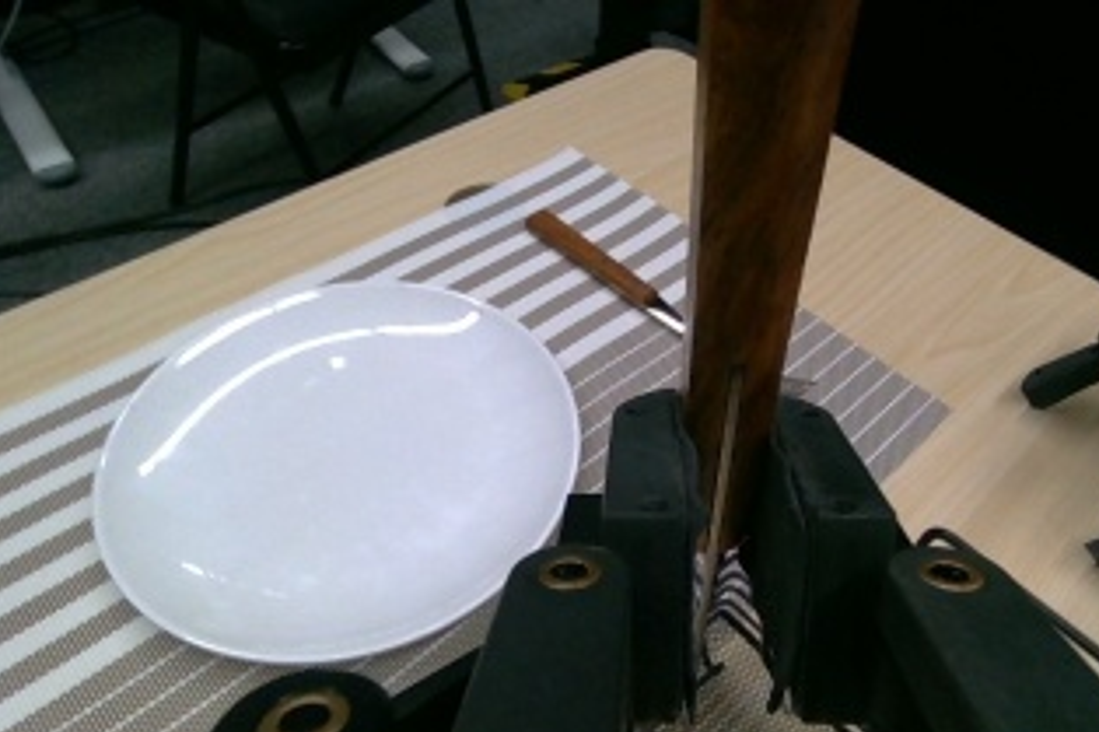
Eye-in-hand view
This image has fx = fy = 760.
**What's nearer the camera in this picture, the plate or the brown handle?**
brown handle

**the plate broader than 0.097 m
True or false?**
true

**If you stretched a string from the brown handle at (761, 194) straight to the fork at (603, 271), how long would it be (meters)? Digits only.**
0.366

